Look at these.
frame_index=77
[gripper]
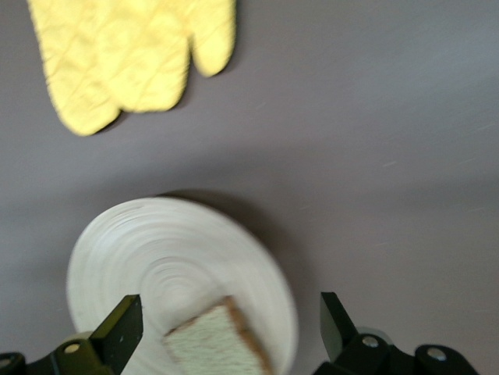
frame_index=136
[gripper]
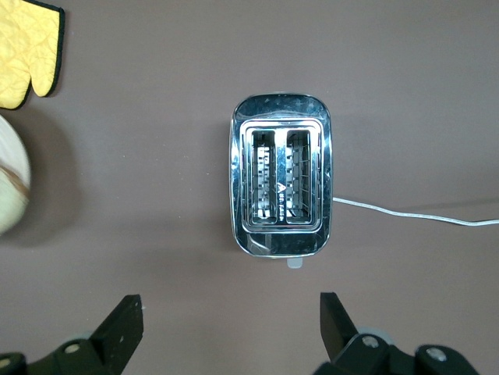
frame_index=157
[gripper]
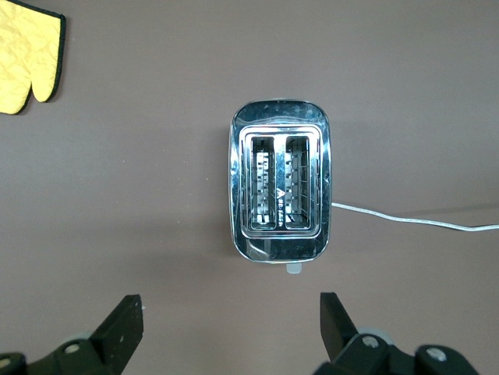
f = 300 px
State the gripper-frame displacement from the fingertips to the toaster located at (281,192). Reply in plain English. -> Roughly 5.9 cm right, 1.9 cm up and 29.9 cm forward.
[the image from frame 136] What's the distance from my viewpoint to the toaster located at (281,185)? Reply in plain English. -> That's 45.7 cm.
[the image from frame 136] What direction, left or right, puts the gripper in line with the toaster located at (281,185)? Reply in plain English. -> That's right.
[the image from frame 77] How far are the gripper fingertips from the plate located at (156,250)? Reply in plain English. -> Around 24.2 cm, I'd say.
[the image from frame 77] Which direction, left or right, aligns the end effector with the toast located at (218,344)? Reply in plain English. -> Left for the toast located at (218,344).
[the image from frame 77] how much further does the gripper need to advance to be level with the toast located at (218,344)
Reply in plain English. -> Approximately 18.8 cm.
